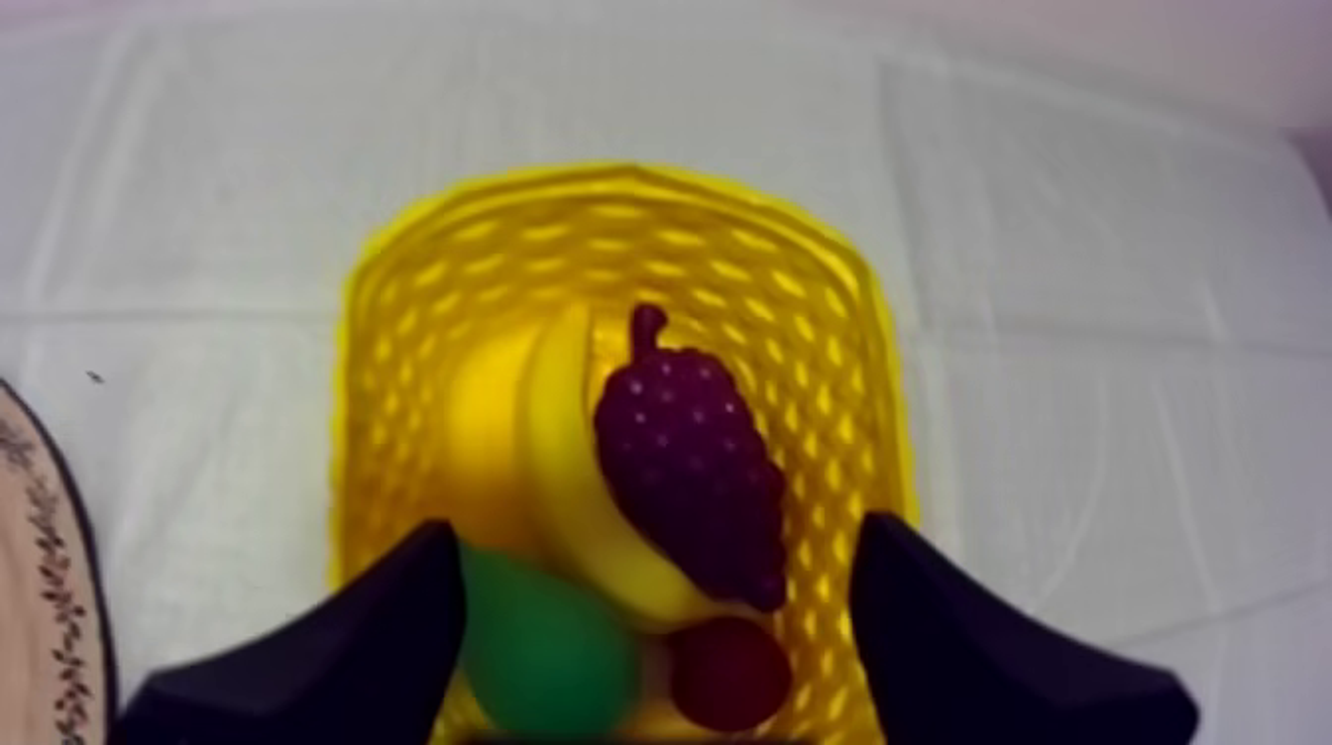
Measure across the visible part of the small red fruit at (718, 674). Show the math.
Physical span ≈ 4.4 cm
Opposite edges: (671, 679), (790, 669)
Span in the image = sqrt((790 - 671)^2 + (679 - 669)^2) = 119 px
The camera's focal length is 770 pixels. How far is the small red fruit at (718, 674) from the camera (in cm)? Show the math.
Depth = focal length * physical span / span in the image = 770 * 4.4 / 119 = 28.5 cm
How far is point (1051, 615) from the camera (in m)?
0.340
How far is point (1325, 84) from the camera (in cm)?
45.9
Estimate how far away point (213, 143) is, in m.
0.336
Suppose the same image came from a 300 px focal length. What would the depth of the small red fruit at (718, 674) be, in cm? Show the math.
Depth = focal length * physical span / span in the image = 300 * 4.4 / 119 = 11.1 cm
